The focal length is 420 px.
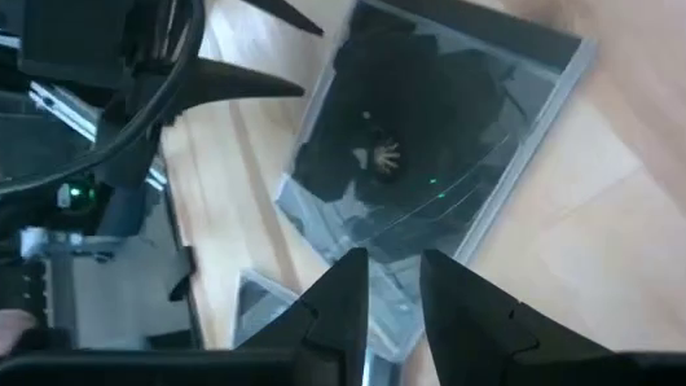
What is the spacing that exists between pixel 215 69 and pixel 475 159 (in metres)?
0.15

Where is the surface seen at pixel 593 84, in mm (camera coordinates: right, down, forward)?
(84, -36, 138)

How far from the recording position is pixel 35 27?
0.14 m

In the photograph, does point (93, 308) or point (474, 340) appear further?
point (93, 308)

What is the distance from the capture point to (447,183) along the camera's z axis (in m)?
0.18

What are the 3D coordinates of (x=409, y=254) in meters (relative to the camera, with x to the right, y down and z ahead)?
(0.031, 0.028, 0.193)

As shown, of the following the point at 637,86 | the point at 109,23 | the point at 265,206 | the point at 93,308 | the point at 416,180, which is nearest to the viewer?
the point at 637,86

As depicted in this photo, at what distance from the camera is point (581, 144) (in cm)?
14.0

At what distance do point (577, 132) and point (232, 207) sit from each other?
246mm

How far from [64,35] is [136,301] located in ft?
9.04

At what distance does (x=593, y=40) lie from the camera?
13.9 centimetres

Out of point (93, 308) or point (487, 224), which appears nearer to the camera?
point (487, 224)

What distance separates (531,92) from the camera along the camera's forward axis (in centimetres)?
15.4

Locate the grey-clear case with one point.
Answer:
(438,131)

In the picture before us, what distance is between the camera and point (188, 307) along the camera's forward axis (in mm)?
369

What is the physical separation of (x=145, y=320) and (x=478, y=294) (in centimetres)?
271.9

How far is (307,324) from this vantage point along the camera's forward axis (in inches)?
2.59

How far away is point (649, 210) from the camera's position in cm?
12.5
